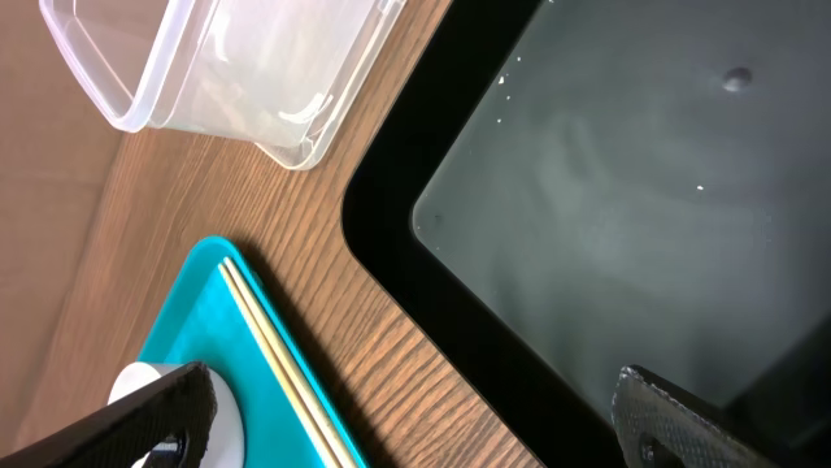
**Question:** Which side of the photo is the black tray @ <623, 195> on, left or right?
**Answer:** right

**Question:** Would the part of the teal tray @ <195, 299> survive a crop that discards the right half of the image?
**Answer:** yes

